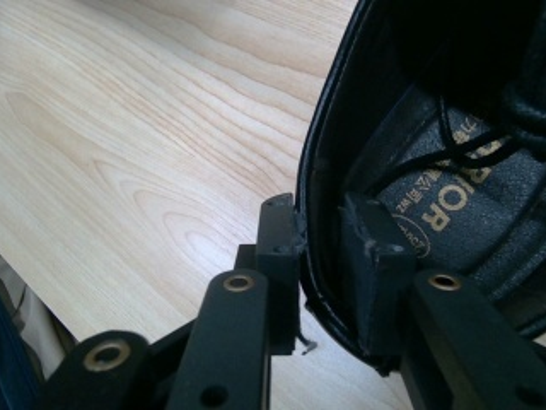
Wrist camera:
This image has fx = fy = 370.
[request] Need the closer of the spot at pixel x=410, y=91 and the spot at pixel x=118, y=216 to the camera.
A: the spot at pixel x=410, y=91
B: the spot at pixel x=118, y=216
[reply] A
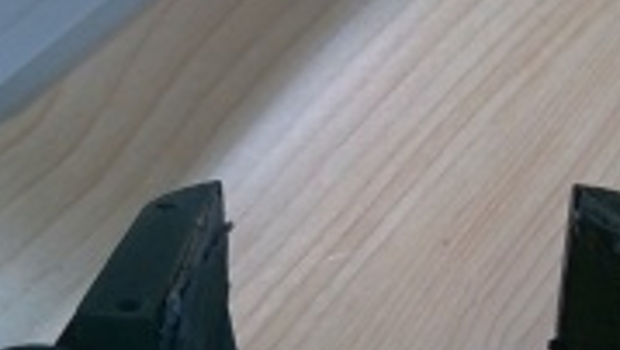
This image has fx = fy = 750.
[request] Need the closer of the spot at pixel x=497, y=140 and the spot at pixel x=105, y=348 to the camera.
A: the spot at pixel x=105, y=348
B: the spot at pixel x=497, y=140
[reply] A
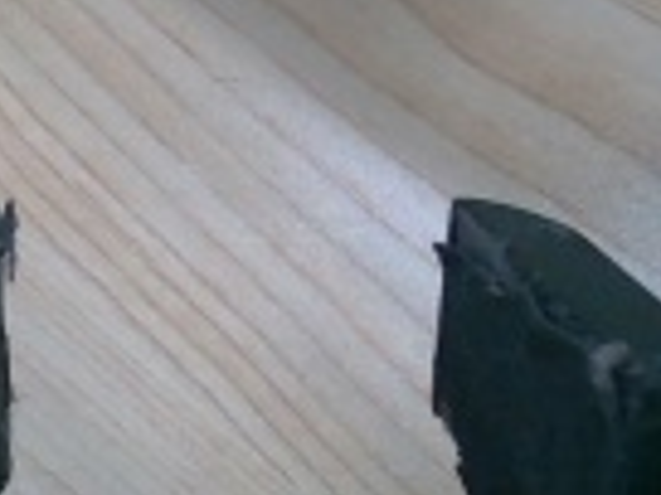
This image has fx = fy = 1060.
[request] Need the closer of the spot at pixel x=439, y=186 and the spot at pixel x=522, y=308 to the camera.
A: the spot at pixel x=522, y=308
B: the spot at pixel x=439, y=186
[reply] A
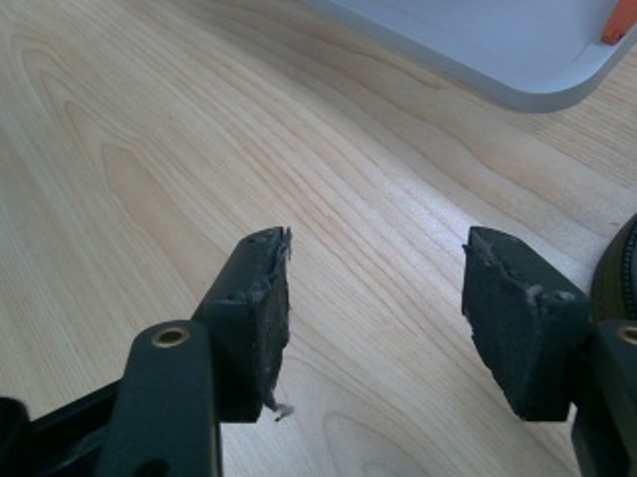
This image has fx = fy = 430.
[request] Need the closer of the spot at pixel x=488, y=422 and the spot at pixel x=231, y=197 to the camera.
A: the spot at pixel x=231, y=197
B: the spot at pixel x=488, y=422
[reply] B
